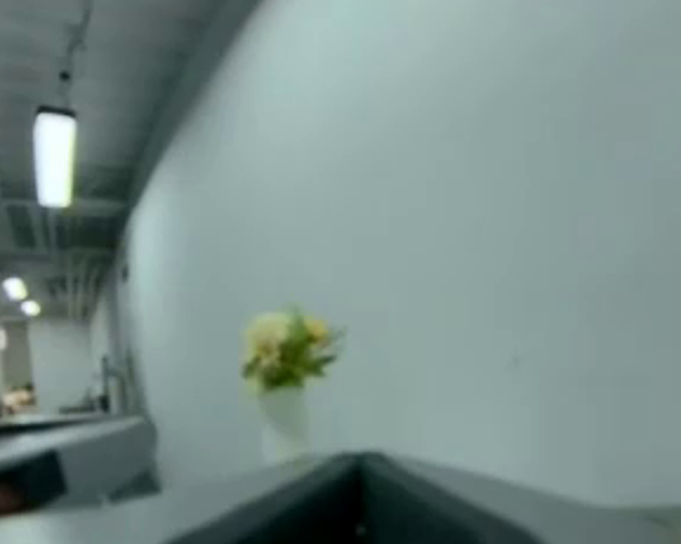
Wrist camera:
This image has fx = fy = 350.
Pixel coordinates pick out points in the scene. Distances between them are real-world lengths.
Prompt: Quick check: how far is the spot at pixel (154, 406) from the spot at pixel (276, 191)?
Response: 2.2 m

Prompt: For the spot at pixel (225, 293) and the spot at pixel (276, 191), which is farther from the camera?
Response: the spot at pixel (225, 293)

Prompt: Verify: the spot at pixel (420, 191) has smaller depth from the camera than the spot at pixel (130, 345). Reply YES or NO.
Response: YES

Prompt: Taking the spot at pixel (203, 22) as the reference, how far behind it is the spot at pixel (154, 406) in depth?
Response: 0.8 m

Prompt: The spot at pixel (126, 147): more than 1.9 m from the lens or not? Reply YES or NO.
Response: YES

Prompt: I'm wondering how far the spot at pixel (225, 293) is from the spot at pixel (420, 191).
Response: 0.9 m

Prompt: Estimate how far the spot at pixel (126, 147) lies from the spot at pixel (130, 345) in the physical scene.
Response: 1.9 m

